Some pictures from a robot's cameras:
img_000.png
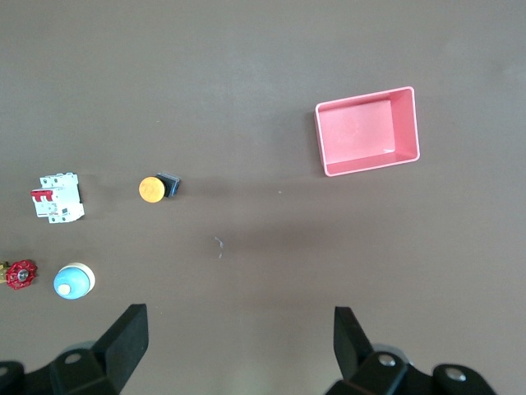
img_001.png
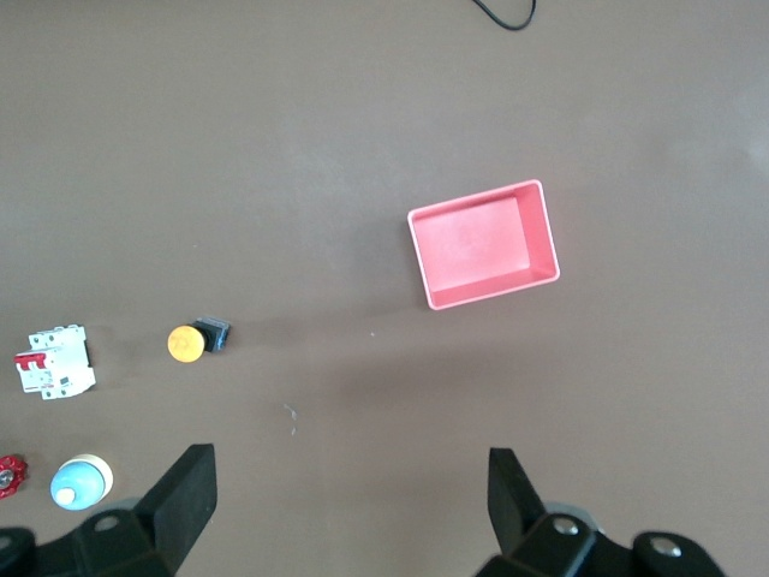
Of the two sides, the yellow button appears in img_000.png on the left.
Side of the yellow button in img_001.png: left.
